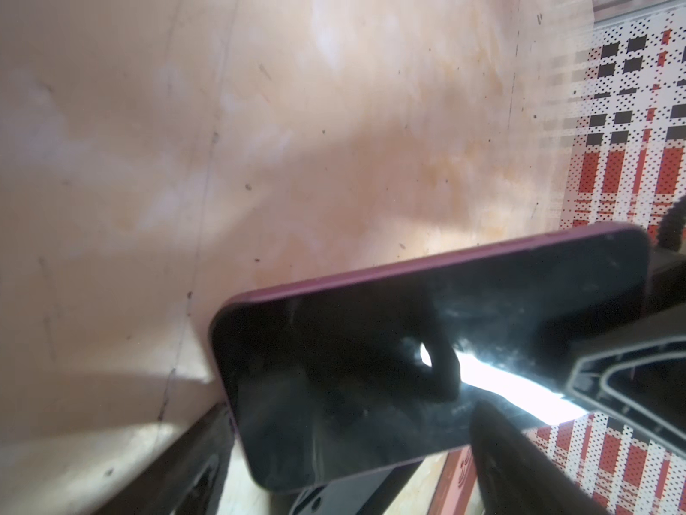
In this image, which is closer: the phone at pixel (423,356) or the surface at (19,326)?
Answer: surface at (19,326)
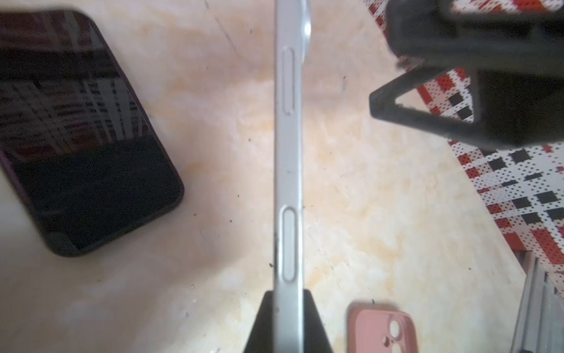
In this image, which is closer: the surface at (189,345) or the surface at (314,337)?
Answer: surface at (314,337)
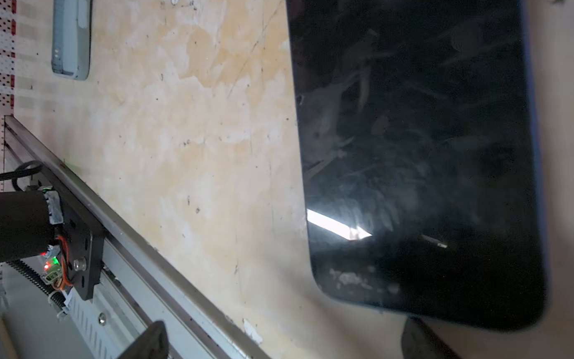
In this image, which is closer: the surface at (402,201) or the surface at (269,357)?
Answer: surface at (402,201)
